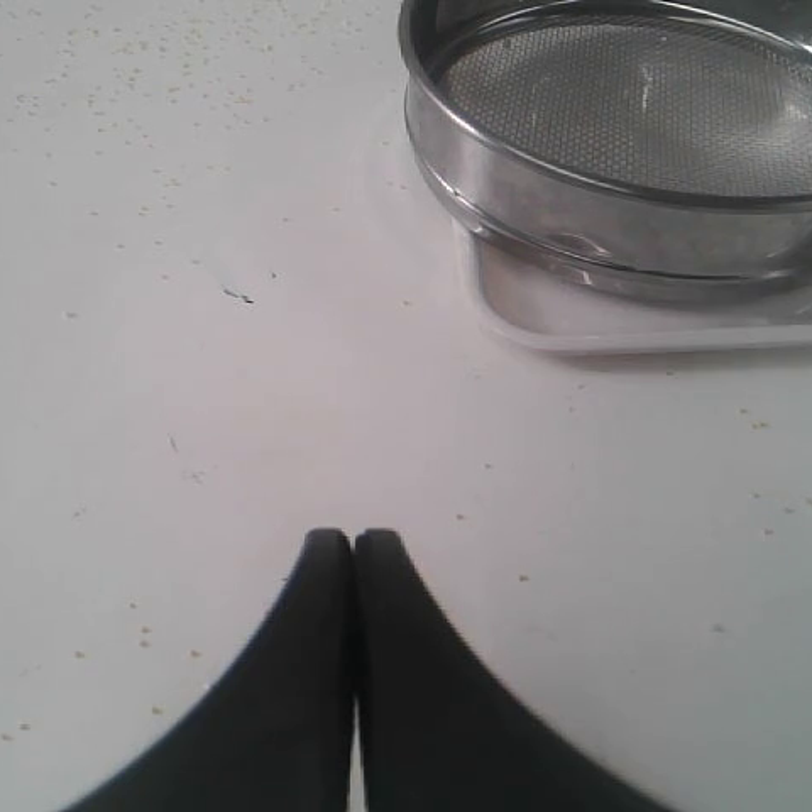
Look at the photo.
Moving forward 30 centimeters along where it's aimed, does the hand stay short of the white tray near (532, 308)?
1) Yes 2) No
2

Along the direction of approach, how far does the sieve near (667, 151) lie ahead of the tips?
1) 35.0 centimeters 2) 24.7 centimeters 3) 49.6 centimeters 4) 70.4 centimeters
2

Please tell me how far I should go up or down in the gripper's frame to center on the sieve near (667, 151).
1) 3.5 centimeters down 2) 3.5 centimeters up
2

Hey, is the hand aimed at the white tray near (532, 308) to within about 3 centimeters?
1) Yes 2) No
2

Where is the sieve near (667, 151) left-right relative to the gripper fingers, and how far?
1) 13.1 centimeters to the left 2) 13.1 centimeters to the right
2

